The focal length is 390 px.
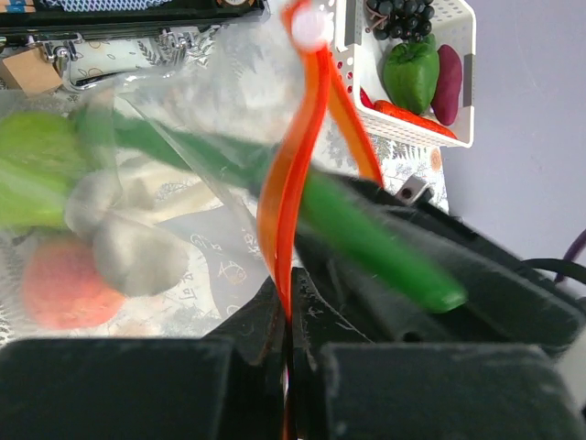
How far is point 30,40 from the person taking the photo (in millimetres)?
247

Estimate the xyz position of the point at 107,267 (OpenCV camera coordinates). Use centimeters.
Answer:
(-12.2, 3.1, 25.8)

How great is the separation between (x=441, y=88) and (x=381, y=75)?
9.4cm

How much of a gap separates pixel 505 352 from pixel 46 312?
31.9 cm

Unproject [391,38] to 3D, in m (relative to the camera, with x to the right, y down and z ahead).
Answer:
(0.144, -0.264, 0.574)

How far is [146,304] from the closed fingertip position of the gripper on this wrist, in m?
0.22

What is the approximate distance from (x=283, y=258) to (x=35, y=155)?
217 mm

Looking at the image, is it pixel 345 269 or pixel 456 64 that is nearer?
pixel 345 269

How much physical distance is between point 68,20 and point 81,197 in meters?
0.12

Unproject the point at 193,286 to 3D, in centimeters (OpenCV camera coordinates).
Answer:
(-9.0, 6.0, 35.6)

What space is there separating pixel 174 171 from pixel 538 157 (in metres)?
0.59

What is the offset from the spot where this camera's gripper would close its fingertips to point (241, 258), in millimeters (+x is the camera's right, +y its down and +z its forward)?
(-49, 17, 233)

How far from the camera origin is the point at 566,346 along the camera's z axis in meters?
0.13

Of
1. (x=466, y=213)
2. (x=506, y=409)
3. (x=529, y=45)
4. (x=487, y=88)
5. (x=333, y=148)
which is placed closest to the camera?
(x=506, y=409)

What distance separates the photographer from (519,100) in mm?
622

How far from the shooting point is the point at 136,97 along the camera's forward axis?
0.31m

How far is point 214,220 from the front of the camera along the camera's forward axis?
360 millimetres

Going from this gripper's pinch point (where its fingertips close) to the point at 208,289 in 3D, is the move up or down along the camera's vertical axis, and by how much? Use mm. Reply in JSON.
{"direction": "down", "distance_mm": 44}

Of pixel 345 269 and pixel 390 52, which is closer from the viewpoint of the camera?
pixel 345 269

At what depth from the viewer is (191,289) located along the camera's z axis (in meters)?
0.36

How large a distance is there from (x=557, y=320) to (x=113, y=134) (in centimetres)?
28.9

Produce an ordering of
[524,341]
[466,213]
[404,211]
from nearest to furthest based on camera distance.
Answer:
1. [524,341]
2. [404,211]
3. [466,213]

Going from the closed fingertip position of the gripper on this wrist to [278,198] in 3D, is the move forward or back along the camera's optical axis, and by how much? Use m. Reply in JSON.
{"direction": "back", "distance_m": 0.025}

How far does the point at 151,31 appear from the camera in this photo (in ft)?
1.01

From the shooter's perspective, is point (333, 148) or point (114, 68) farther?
point (333, 148)

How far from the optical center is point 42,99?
0.887ft

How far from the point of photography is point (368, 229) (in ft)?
0.41
